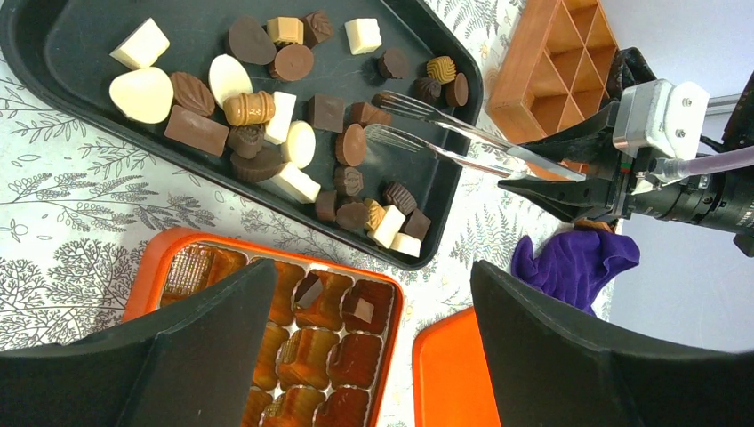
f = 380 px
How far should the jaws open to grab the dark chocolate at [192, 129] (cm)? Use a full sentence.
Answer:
The breadth of the dark chocolate at [192, 129] is about 2.0 cm.
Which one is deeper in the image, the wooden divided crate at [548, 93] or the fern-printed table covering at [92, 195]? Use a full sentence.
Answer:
In this photo, of the fern-printed table covering at [92, 195] and the wooden divided crate at [548, 93], the more distant one is the wooden divided crate.
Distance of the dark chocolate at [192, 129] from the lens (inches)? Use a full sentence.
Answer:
The depth of the dark chocolate at [192, 129] is 9.5 in.
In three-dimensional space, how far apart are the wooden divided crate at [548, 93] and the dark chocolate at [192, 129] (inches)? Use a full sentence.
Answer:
The dark chocolate at [192, 129] lies at a distance from the wooden divided crate at [548, 93] of about 18.0 in.
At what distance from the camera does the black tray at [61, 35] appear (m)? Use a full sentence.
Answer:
The black tray at [61, 35] lies at roughly 0.212 m from the camera.
